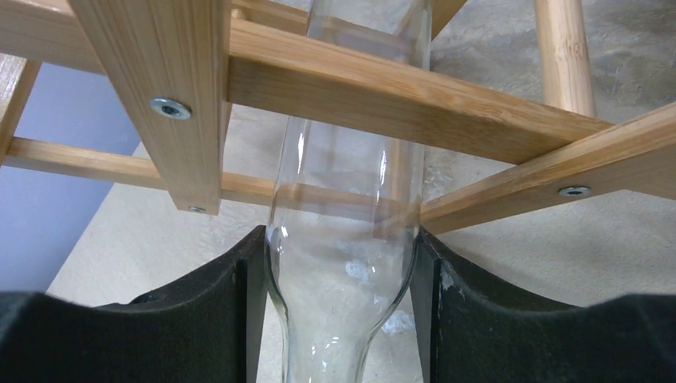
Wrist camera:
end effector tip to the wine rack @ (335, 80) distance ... 3.5 in
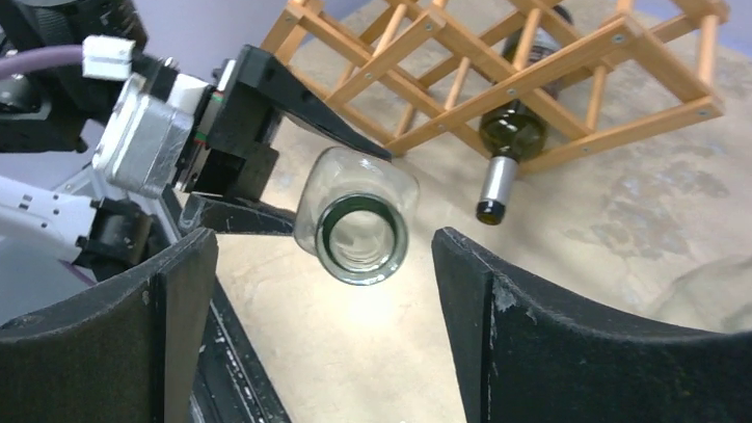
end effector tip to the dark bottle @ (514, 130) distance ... 15.3 in
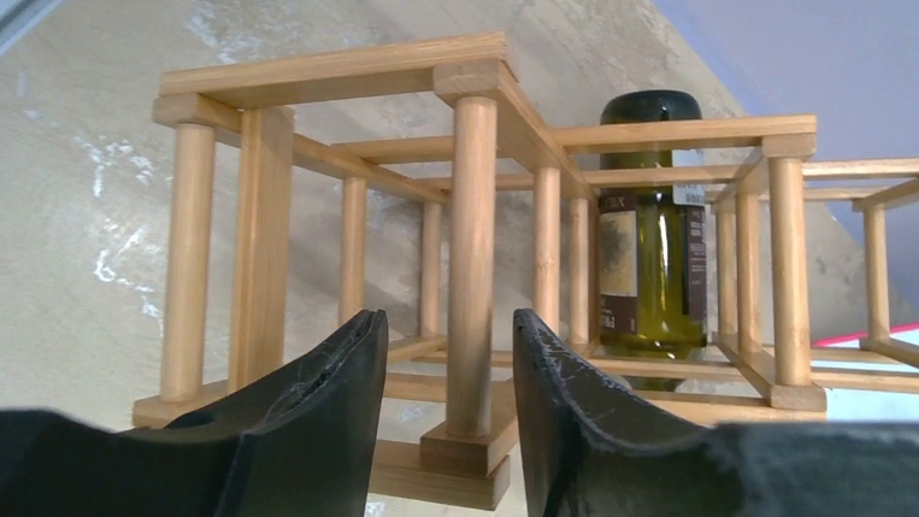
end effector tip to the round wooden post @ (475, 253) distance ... 0.8 in
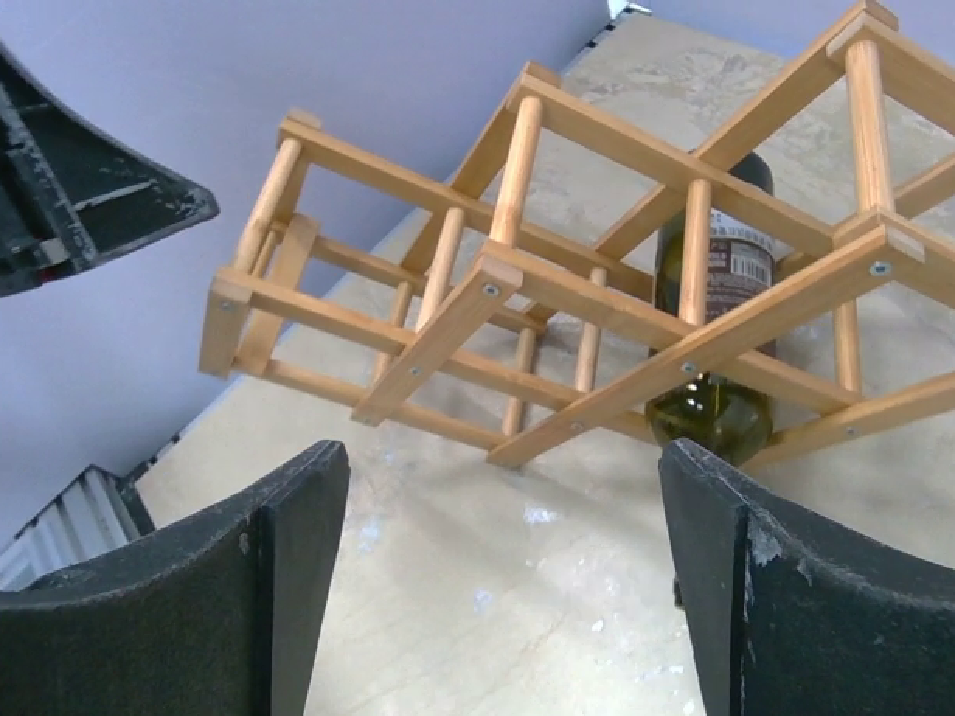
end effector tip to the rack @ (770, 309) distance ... 6.5 in
